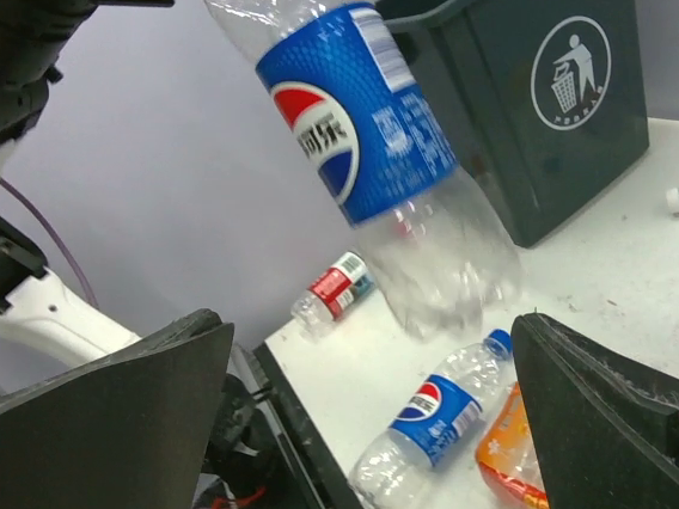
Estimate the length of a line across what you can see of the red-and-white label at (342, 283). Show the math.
Real span ≈ 5.9 cm
Edge pixels: (328, 269), (356, 297)
Span in the image = √((356 − 328)² + (297 − 269)²) = 40 px
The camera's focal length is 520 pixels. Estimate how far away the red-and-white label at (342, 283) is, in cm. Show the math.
Distance from the camera = focal length × real span ÷ span in the image = 520 × 5.9 ÷ 40 = 76.7 cm
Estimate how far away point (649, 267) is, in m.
0.594
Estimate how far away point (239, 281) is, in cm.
82.1
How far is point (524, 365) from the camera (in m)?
0.139
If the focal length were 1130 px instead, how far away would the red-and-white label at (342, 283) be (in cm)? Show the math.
Distance from the camera = focal length × real span ÷ span in the image = 1130 × 5.9 ÷ 40 = 166.7 cm
